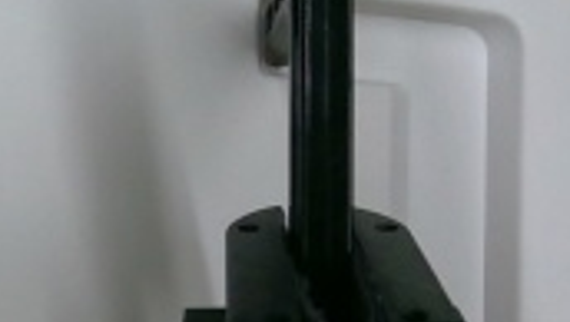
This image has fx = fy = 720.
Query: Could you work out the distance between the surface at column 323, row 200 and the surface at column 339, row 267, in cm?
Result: 0.9 cm
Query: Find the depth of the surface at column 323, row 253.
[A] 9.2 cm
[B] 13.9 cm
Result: [A] 9.2 cm
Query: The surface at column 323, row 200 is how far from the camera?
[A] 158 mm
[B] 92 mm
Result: [B] 92 mm
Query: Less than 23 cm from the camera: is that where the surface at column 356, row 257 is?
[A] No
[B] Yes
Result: [B] Yes
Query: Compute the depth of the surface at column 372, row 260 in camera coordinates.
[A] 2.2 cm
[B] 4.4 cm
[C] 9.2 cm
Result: [C] 9.2 cm
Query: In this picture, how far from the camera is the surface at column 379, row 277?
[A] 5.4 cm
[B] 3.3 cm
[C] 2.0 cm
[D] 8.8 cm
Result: [D] 8.8 cm
